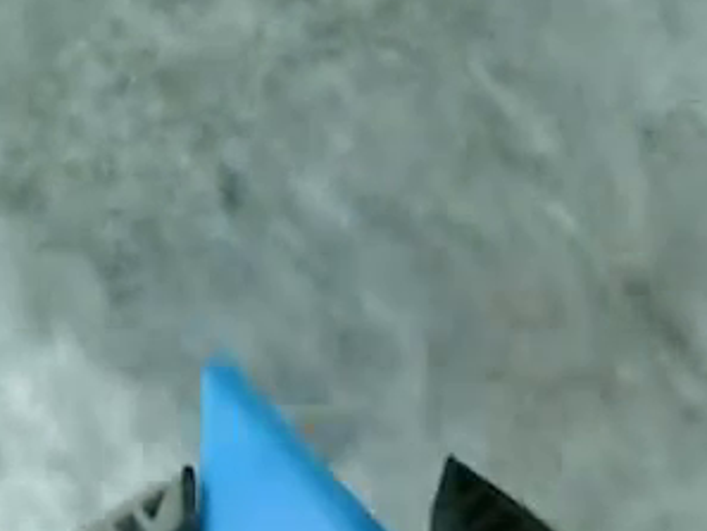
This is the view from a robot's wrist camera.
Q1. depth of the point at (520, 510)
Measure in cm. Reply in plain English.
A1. The point at (520, 510) sits about 11.6 cm away.

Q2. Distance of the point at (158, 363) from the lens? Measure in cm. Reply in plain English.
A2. Estimated at 13.3 cm.

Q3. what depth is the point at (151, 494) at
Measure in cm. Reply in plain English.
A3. It's 11.4 cm away.

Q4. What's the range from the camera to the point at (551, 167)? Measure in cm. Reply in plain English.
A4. Looks like 12.6 cm.

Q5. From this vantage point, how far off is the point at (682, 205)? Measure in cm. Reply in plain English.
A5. I'd say 12.8 cm.

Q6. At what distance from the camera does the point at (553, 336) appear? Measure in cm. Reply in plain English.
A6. Its depth is about 13.2 cm.

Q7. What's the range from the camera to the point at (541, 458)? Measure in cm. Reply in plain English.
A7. The depth is 13.8 cm.

